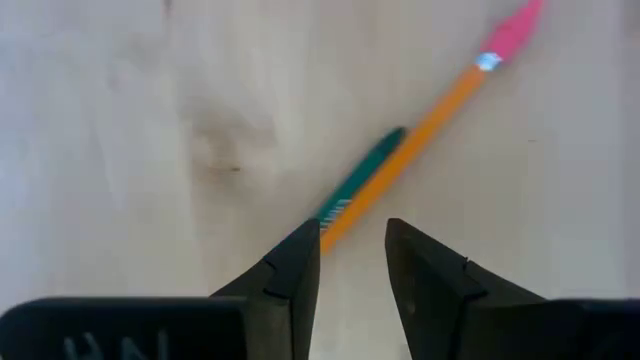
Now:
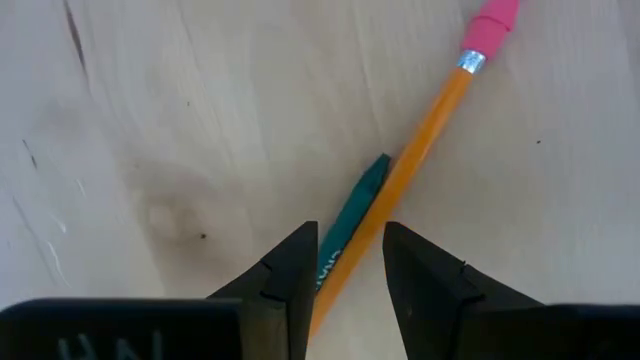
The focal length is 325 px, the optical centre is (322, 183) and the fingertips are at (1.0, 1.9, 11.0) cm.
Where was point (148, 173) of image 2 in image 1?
[199, 106]
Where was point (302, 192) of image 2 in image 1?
[326, 144]
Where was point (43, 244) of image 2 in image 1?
[99, 157]
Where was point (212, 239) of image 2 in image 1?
[244, 173]
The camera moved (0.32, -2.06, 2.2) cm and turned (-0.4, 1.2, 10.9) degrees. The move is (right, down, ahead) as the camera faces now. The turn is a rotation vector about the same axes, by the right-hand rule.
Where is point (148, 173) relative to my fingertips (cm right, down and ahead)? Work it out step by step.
In image 1: (199, 106)
Lens distortion: small
Without the rotation = (199, 106) rotated by (0.4, -1.2, -10.9) degrees = (178, 129)
Parallax in y = 129 − 173 = -44 px
Pixels from centre = 129 − 183 = -54 px
Depth = (focal length × move down − pixels from centre × move ahead) / parallax = (325 × (-2.06) − (-54) × 2.2) / (-44) = (-669.5 − (-118.8)) / (-44) = -550.7 / (-44) = 12.5 cm
Right of the camera = (x − centre x) × depth / focal length = (148 − 322) × 12.5 / 325 = -6.7 cm
Down from the camera = (y − centre y) × depth / focal length = (173 − 183) × 12.5 / 325 = -0.4 cm
Offset = (right, down, depth) − fingertips = (-6.7, -0.4, 12.5) − (1.0, 1.9, 11.0) = (-7.7, -2.3, 1.5) cm
Would closing now pinch that exact spot? no
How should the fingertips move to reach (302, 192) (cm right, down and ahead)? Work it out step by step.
In image 1: (326, 144)
Lens distortion: small
Without the rotation = (326, 144) rotated by (0.4, -1.2, -10.9) degrees = (312, 142)
Parallax in y = 142 − 192 = -50 px
Pixels from centre = 142 − 183 = -41 px
Depth = (focal length × move down − pixels from centre × move ahead) / parallax = (325 × (-2.06) − (-41) × 2.2) / (-50) = (-669.5 − (-90.2)) / (-50) = -579.3 / (-50) = 11.6 cm
Right of the camera = (x − centre x) × depth / focal length = (302 − 322) × 11.6 / 325 = -0.7 cm
Down from the camera = (y − centre y) × depth / focal length = (192 − 183) × 11.6 / 325 = 0.3 cm
Offset = (right, down, depth) − fingertips = (-0.7, 0.3, 11.6) − (1.0, 1.9, 11.0) = (-1.7, -1.6, 0.6) cm
Would closing now pinch that exact spot? maybe
